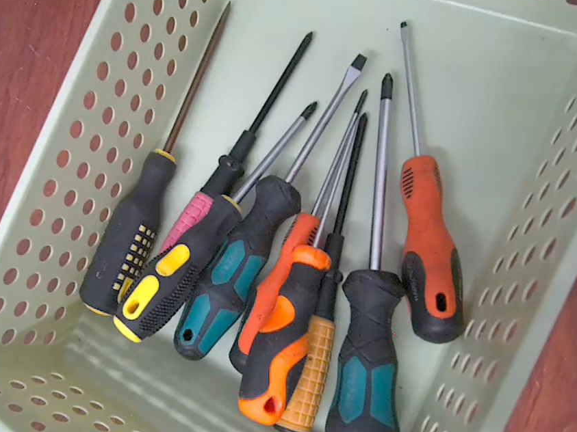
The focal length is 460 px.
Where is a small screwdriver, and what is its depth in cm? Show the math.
Location: (432, 266)
Edges: (403, 22), (439, 343)
Size in the image = √((439 − 403)² + (343 − 22)²) = 323 px
Actual size ≈ 15.9 cm
Distance = focal length × actual size ÷ size in the image = 460 × 15.9 ÷ 323 = 22.6 cm
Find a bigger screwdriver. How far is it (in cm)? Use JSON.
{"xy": [226, 173], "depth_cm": 25.8}
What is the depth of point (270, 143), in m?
0.265
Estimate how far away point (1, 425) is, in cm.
19.6
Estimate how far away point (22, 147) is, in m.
0.320
